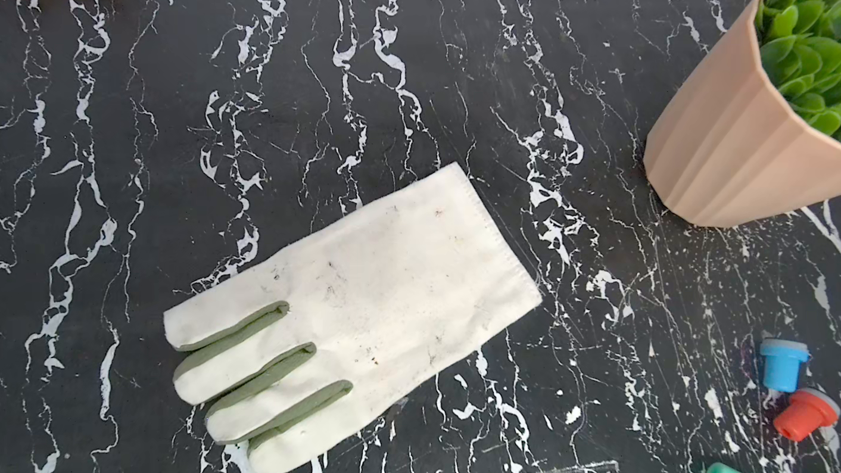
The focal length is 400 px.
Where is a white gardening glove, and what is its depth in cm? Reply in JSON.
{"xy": [373, 302], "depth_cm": 29.5}
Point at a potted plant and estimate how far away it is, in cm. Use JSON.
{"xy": [758, 143], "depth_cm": 24.7}
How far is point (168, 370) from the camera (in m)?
0.28
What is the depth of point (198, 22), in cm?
35.9
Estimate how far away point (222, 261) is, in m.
0.30
